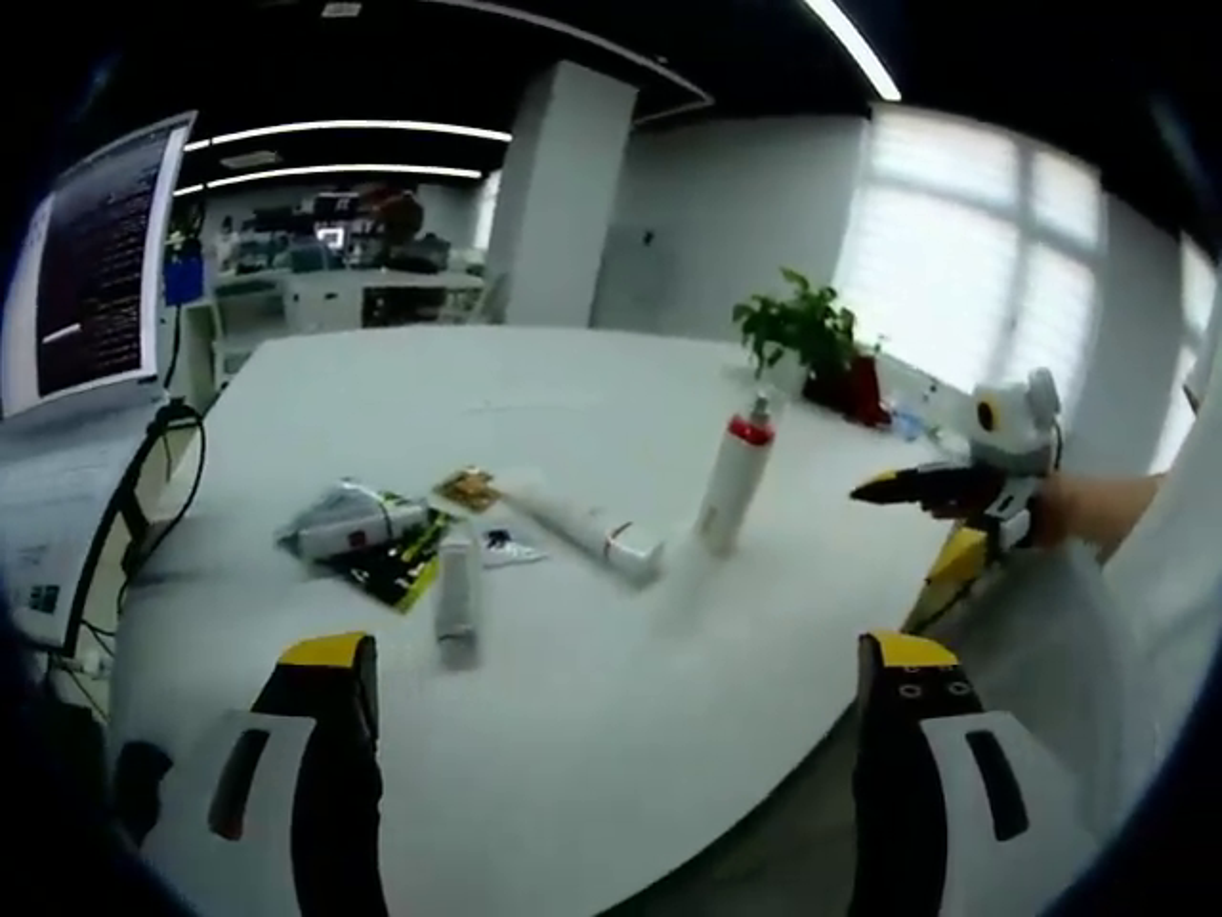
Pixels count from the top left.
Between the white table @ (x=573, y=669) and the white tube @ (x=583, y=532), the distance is 13.1 centimetres.
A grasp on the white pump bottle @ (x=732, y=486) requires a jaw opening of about 4.3 centimetres.
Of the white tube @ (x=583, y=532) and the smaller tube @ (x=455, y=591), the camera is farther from the white tube.
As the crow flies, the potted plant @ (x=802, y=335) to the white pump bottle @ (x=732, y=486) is 79.1 centimetres.
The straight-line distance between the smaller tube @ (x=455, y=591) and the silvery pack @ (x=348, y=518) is 11.8 centimetres.
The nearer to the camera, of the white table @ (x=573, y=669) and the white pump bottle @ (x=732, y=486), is the white table.
